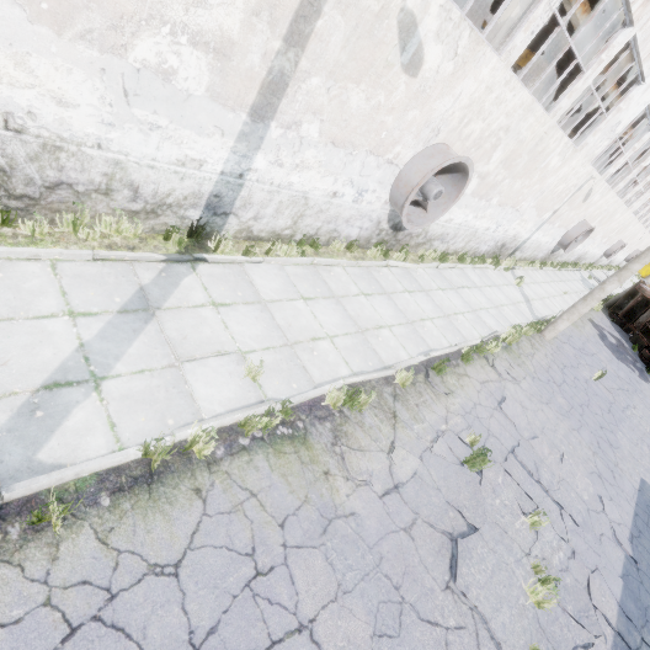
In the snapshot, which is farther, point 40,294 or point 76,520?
point 40,294

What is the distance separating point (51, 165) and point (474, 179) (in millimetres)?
10364

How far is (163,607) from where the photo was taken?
3729 mm

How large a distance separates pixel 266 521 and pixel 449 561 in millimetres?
2869

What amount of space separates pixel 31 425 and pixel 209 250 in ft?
13.7

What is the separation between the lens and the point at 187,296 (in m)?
6.43

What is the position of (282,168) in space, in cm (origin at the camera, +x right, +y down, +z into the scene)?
(-77, -292, 729)

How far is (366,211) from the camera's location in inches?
386

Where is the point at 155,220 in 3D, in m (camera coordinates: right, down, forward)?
(-2.83, -1.77, 6.80)

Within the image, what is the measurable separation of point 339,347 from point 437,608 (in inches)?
167

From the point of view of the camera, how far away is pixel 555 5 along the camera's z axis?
7553 millimetres

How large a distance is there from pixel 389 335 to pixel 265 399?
3898 mm

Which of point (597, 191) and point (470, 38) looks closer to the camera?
point (470, 38)

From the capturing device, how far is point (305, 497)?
516 cm

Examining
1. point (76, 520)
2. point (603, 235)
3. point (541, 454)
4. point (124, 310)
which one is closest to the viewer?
point (76, 520)

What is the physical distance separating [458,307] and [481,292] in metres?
2.80

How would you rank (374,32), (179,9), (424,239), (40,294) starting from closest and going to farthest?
(179,9) → (40,294) → (374,32) → (424,239)

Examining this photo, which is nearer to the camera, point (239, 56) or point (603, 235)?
point (239, 56)

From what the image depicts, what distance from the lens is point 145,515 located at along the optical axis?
4.14 meters

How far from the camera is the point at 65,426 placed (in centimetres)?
431

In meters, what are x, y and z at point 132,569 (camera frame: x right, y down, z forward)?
(-1.76, 2.24, 3.80)

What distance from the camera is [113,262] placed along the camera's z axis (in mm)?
6103

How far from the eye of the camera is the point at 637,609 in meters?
7.00
